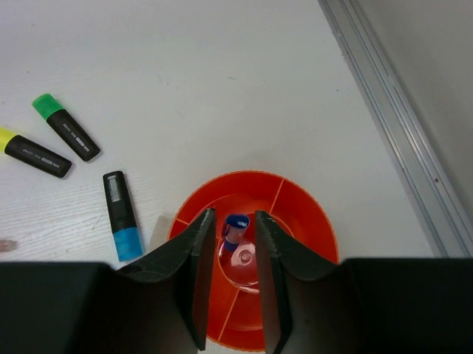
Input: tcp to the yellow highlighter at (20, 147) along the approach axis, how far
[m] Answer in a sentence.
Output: The fingertips would draw level with the yellow highlighter at (20, 147) after a forward move of 0.163 m.
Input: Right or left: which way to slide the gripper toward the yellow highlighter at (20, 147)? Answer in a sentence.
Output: To center on the yellow highlighter at (20, 147), the arm must translate left.
